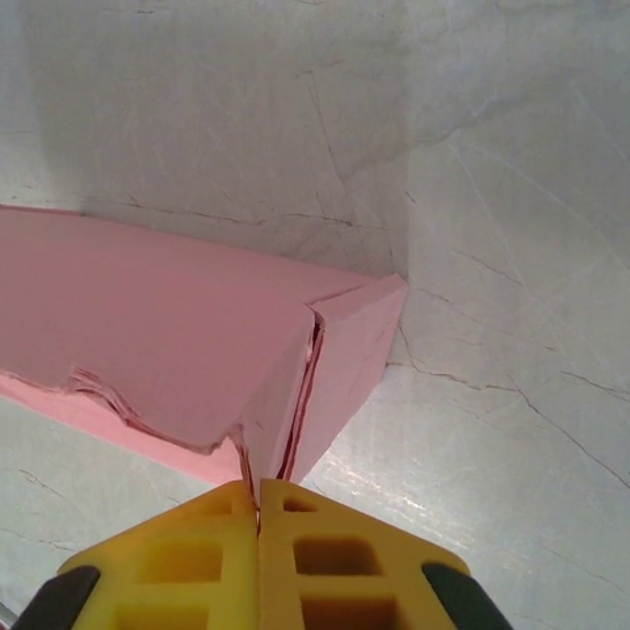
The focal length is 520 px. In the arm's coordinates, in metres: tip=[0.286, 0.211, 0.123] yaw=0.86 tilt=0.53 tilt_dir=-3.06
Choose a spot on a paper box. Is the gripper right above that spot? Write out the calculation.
Paper box: pixel (222, 361)
Where the gripper would land: (369, 384)
Offset right in the image ~ -0.004 m
Offset up in the image ~ 0.029 m
Image right, in the arm's axes = (cos(yaw), sin(yaw)) = (cos(0.86), sin(0.86)) = (0.652, 0.758)
Image up, in the arm's axes = (-sin(yaw), cos(yaw)) = (-0.758, 0.652)
Move = offset right * image right + offset up * image up = -0.004 * (0.652, 0.758) + 0.029 * (-0.758, 0.652) = (-0.025, 0.016) m
Goal = tip + move = (0.286, 0.211) + (-0.025, 0.016) = (0.261, 0.227) m
Distance to move = sqrt((-0.025)**2 + 0.016**2) = 0.030 m
Lined up (within 0.02 m)? 0.030 >= 0.02, so no
